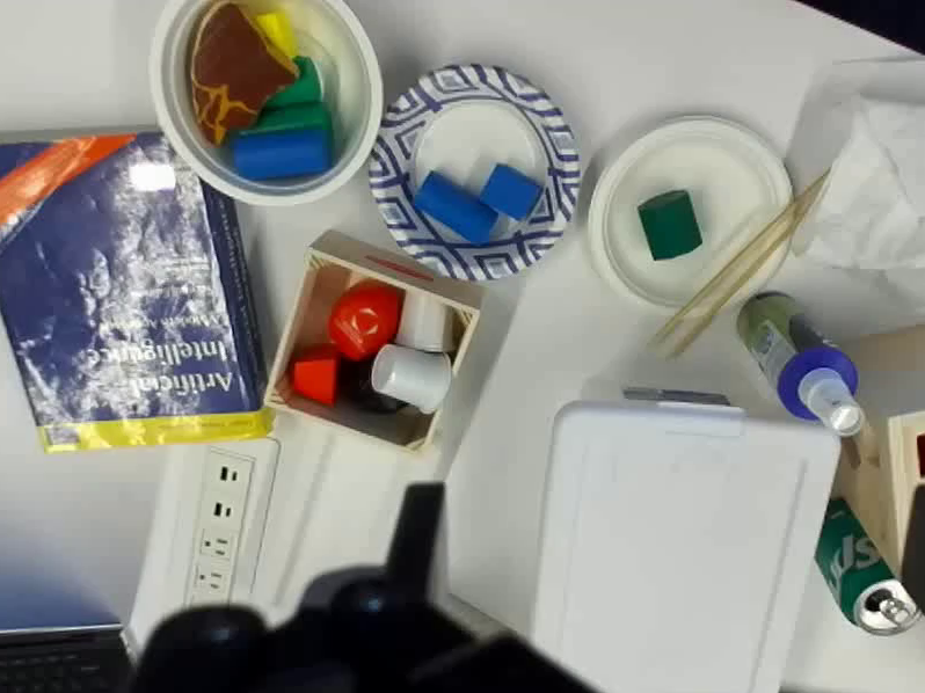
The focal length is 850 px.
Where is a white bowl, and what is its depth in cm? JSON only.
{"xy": [167, 70], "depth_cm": 57.1}
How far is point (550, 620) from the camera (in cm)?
66.8
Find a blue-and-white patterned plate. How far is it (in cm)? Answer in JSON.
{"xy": [559, 144], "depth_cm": 61.4}
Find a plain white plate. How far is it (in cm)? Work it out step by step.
Pixel: (729, 150)
Endpoints: (603, 276), (753, 131)
Apparent span = √((753 - 603)² + (276 - 131)²) = 209 px
Actual span ≈ 15.1 cm
Depth = focal length × actual span / apparent span = 850 × 15.1 / 209 = 61.4 cm
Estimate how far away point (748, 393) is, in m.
0.715
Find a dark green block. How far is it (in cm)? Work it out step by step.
Pixel: (670, 224)
Endpoints: (660, 194), (680, 255)
Apparent span = √((680 - 660)² + (255 - 194)²) = 64 px
Actual span ≈ 4.8 cm
Depth = focal length × actual span / apparent span = 850 × 4.8 / 64 = 63.8 cm
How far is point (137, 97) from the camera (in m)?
0.626
